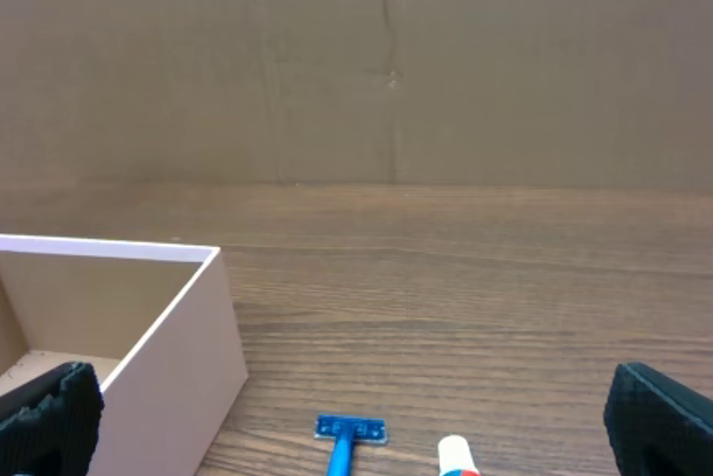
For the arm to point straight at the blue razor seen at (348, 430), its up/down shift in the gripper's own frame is 7.1 inches down.
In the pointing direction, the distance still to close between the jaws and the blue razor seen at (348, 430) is 6.1 inches.
